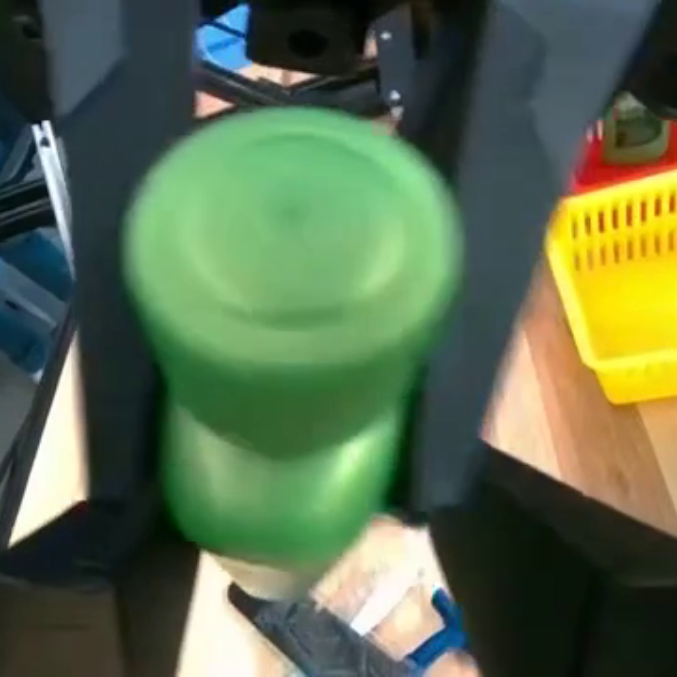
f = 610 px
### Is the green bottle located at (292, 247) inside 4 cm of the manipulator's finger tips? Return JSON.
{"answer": false}

